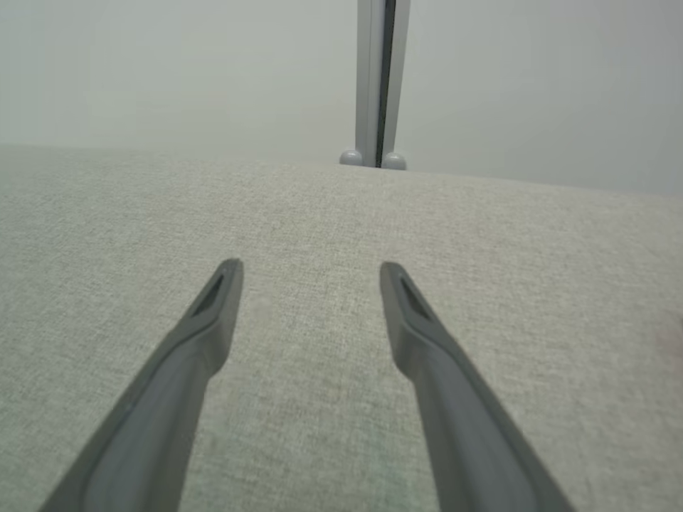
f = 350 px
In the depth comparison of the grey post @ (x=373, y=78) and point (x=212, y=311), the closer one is point (x=212, y=311).
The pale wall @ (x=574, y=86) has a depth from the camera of 46 cm.
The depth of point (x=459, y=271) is 19 cm.
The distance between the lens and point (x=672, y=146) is 47 cm.
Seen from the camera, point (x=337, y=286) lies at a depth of 18 cm.
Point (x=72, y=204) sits 25 cm from the camera.
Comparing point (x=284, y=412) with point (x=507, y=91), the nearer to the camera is point (x=284, y=412).
